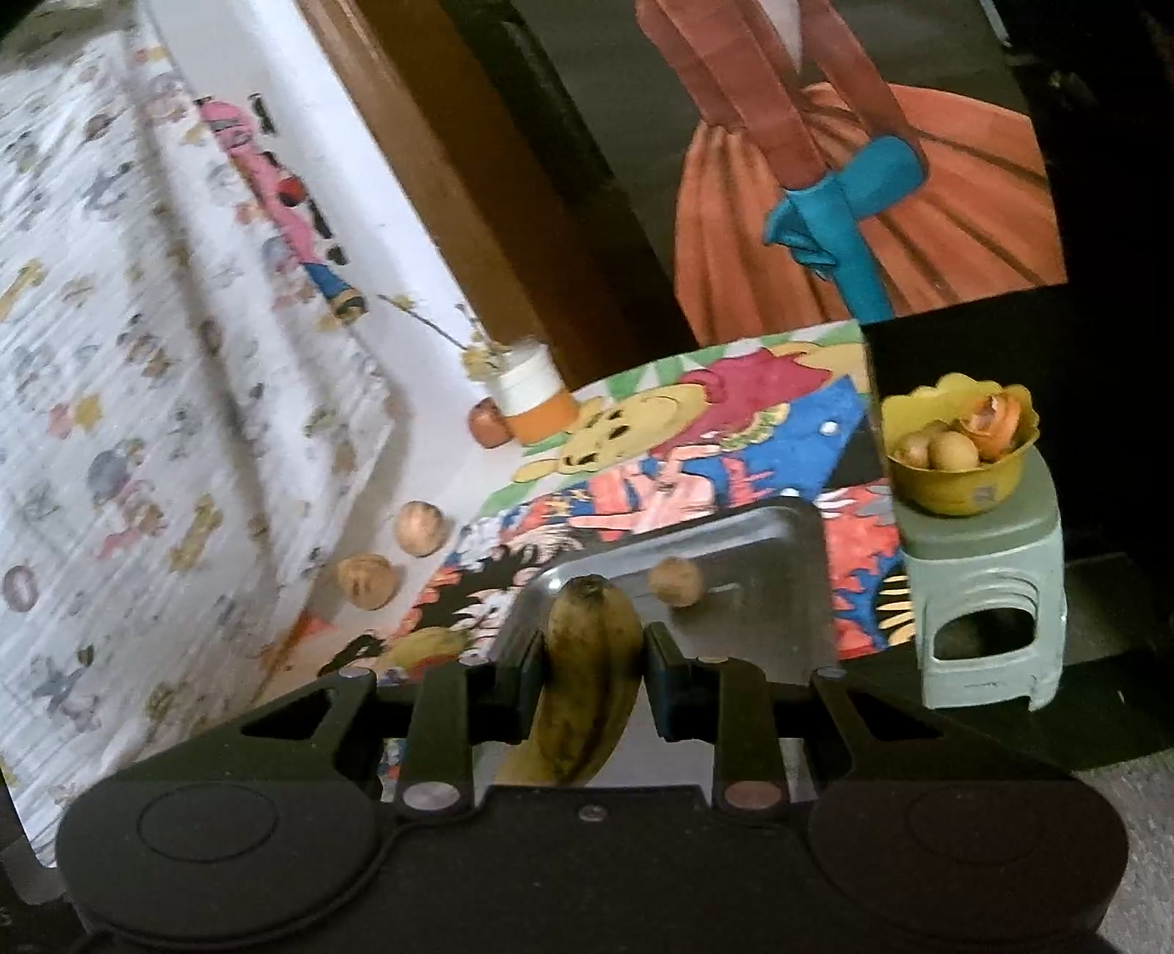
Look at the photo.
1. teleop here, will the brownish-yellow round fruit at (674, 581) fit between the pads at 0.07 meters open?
yes
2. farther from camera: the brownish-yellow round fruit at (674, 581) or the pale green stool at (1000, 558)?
the pale green stool
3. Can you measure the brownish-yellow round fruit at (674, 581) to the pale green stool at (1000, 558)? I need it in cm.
around 49.1 centimeters
